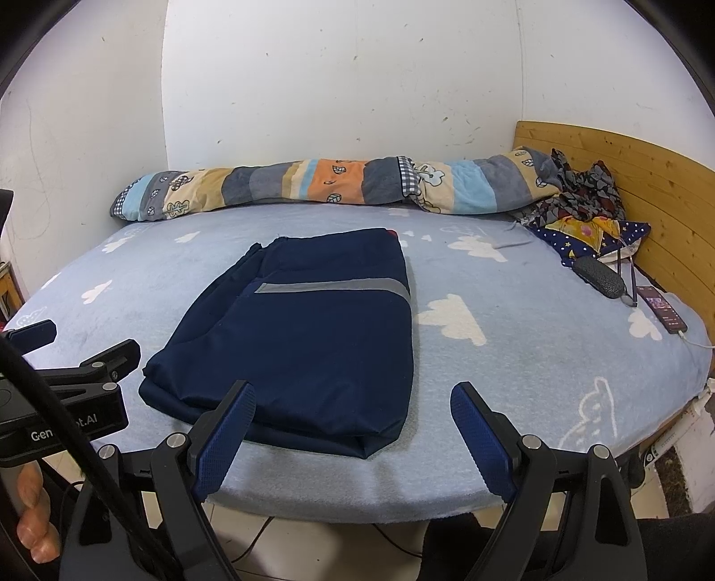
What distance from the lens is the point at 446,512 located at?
0.580ft

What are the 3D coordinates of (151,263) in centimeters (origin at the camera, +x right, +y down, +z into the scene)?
(-47.6, -10.4, 51.7)

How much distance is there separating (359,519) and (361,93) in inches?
57.90

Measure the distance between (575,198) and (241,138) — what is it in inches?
57.38

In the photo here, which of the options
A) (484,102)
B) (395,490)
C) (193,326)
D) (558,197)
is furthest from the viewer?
(484,102)

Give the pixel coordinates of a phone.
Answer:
[661,308]

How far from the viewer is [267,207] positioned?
0.826 meters

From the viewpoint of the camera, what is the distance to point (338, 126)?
1.127 meters

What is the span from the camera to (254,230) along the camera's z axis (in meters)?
0.641

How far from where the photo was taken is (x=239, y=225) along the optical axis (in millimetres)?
685

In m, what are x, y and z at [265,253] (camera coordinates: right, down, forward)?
(-0.138, -0.085, 0.415)

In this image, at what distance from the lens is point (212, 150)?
1.156 m

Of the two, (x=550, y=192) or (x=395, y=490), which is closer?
(x=395, y=490)

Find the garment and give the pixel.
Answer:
(309, 330)

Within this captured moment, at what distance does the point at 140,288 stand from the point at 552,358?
2.266 feet

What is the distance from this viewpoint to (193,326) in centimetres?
27.6

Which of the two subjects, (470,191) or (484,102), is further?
(484,102)

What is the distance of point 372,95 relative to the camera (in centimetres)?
102.5

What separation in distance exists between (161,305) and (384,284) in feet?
1.165
